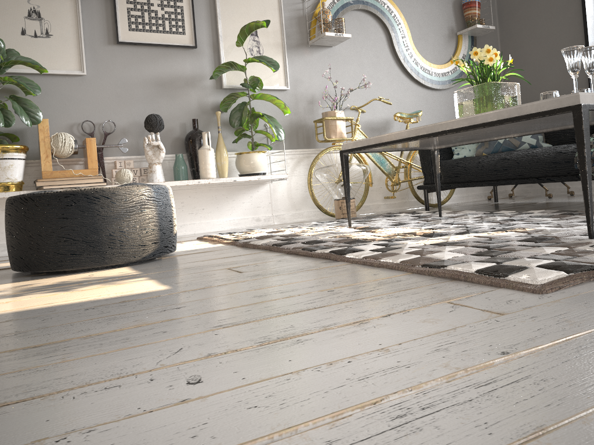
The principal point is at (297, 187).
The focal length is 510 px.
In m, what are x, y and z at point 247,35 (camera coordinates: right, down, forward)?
(-0.36, -1.13, 3.82)

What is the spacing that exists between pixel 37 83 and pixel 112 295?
2433 mm

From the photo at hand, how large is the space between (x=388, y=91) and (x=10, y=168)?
316 cm

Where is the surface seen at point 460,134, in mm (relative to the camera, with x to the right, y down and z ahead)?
(757, -247, 2370)

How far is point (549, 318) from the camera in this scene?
2.92 feet

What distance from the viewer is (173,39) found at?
3.79 metres

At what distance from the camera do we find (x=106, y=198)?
2.09 metres

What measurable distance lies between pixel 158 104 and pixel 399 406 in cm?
344

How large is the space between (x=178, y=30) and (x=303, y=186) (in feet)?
5.09

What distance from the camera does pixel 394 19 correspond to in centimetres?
476

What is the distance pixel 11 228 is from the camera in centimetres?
212

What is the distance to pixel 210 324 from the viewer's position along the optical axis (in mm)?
1053

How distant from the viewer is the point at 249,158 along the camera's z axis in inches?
148

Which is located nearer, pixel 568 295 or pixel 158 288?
pixel 568 295

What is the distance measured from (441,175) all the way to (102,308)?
3.18 m

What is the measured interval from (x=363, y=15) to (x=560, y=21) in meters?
1.90

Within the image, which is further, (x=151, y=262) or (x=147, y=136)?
(x=147, y=136)

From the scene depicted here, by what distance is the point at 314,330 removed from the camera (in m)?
0.95

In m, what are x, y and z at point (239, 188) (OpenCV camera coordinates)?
(-0.45, 0.00, 4.01)

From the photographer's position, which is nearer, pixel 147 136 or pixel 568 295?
pixel 568 295

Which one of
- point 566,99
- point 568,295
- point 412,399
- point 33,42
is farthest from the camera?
point 33,42

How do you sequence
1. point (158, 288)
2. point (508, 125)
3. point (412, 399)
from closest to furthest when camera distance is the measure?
point (412, 399) < point (158, 288) < point (508, 125)

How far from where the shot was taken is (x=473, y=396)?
0.61 metres
